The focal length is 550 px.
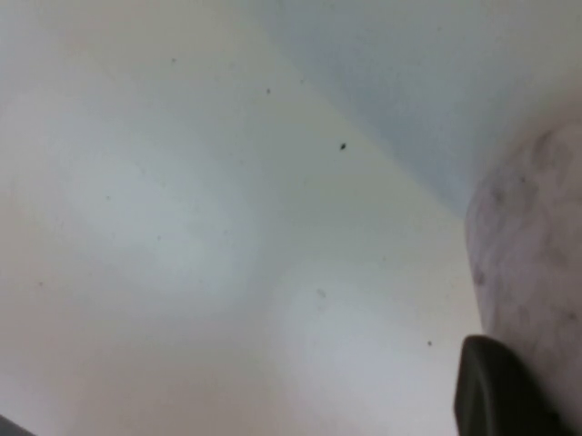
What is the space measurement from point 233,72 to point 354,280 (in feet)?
0.227

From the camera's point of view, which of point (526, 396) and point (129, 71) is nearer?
point (526, 396)

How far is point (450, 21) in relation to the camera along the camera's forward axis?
119mm

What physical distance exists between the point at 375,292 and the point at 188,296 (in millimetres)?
58

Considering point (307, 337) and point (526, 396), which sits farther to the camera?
point (307, 337)

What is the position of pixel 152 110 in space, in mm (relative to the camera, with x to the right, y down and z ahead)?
(-33, -29, 139)

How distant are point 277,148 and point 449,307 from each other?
0.227 ft

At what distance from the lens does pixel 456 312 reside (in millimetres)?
161

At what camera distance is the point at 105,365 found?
0.654 feet

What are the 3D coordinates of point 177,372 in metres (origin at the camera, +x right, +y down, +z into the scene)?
(-0.038, 0.053, 0.196)

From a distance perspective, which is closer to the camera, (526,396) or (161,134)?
(526,396)

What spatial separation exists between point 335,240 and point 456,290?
0.038 meters

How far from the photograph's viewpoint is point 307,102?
133mm

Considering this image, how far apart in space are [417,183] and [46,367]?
15.1 cm

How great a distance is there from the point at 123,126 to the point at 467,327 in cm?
11.4

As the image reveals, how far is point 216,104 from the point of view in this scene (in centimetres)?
13.6

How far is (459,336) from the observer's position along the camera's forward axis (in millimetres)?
166

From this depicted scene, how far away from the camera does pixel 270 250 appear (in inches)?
6.22

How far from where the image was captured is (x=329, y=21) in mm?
122

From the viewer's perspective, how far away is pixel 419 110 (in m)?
0.131

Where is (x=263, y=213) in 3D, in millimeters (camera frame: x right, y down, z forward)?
(-6, -3, 153)
